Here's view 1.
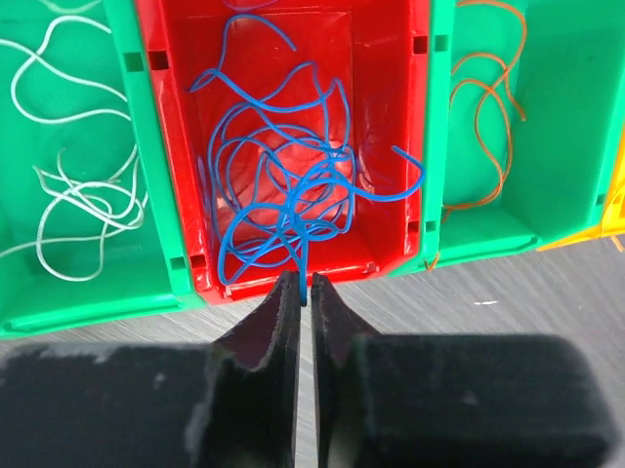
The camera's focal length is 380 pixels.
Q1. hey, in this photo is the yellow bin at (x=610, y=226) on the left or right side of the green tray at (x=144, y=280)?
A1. right

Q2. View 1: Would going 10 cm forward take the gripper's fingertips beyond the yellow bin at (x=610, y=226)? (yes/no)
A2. yes

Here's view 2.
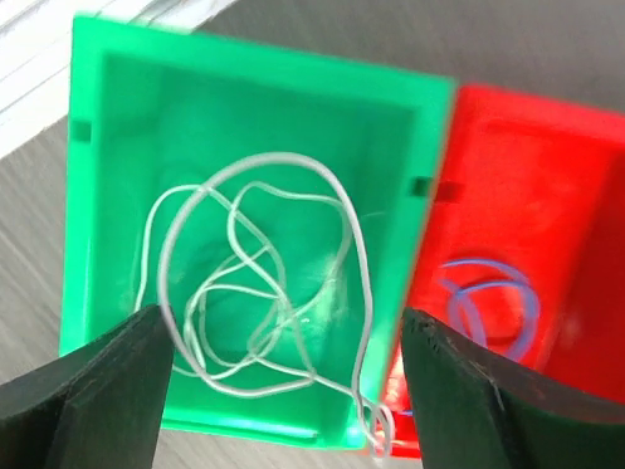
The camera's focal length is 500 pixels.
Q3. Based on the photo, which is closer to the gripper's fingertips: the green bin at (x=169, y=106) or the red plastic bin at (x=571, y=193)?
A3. green bin

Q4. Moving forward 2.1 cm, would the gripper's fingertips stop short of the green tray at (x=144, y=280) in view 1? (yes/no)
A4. yes

